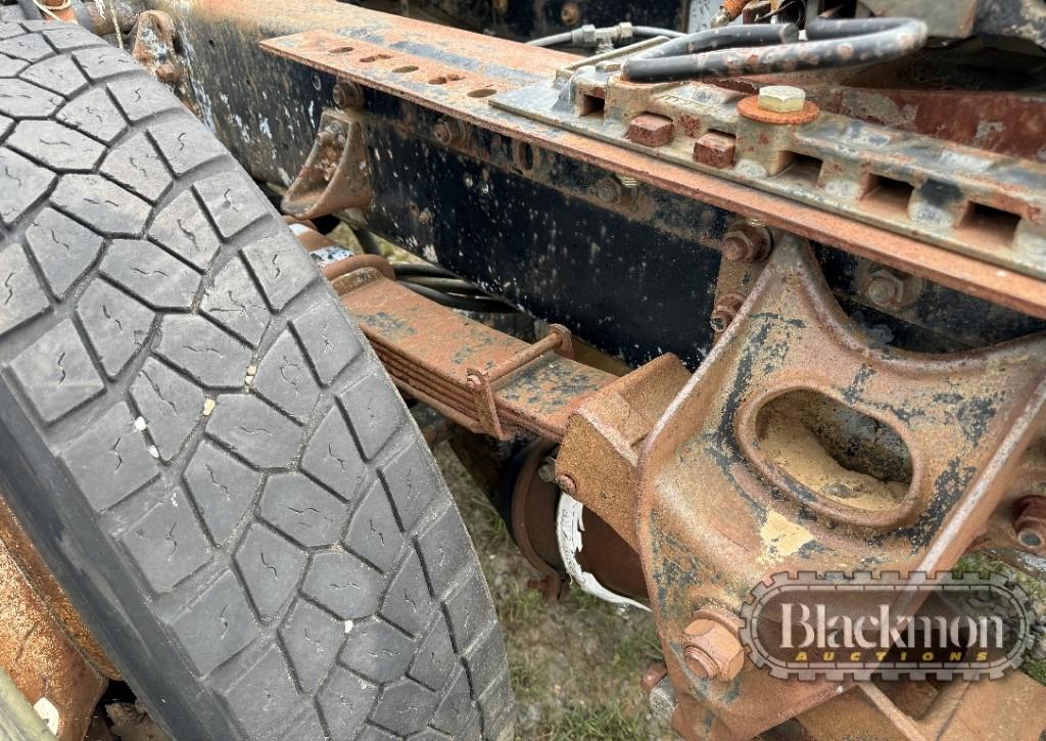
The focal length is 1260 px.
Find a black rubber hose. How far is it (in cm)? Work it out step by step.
Position in the image: (794, 55)
Edges: (626, 77), (925, 33)
Span in pixels = √((925 - 626)² + (77 - 33)²) = 302 px
True span ≈ 32.0 cm
Depth = focal length · true span / span in pixels = 1260 · 32.0 / 302 = 133.5 cm
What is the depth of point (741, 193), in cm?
140.3
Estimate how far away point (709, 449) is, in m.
1.507
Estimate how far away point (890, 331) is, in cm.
144.0
